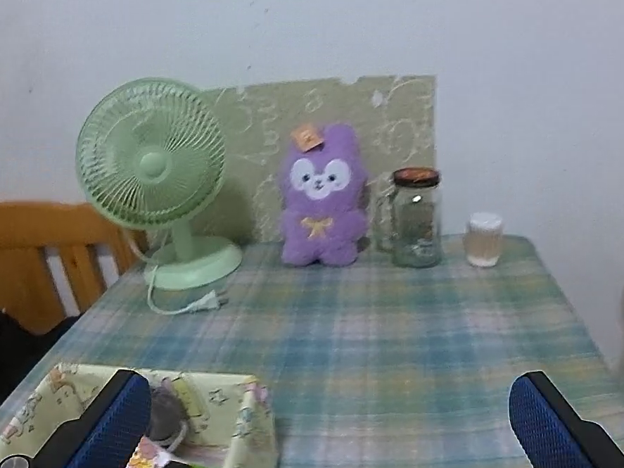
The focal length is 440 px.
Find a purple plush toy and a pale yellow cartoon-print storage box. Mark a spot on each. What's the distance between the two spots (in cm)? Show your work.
Purple plush toy: at (323, 195), depth ≈ 65.4 cm
Pale yellow cartoon-print storage box: at (255, 464), depth ≈ 27.6 cm
Offset across the image ≈ 23.8 cm
Depth offset = 65.4 − 27.6 = 37.8 cm
Straight-line distance = √(offset across the image² + depth offset²) = √(23.8² + 37.8²) = 44.7 cm
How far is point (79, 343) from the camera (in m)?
0.526
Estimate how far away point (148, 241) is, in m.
0.821
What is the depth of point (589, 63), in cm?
60.0
